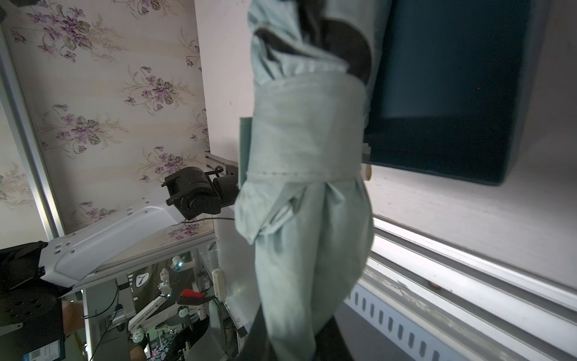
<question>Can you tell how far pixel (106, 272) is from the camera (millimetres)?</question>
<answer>568 millimetres.</answer>
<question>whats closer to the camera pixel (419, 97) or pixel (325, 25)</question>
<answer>Pixel (325, 25).</answer>
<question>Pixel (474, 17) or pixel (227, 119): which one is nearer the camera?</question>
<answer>Pixel (474, 17).</answer>
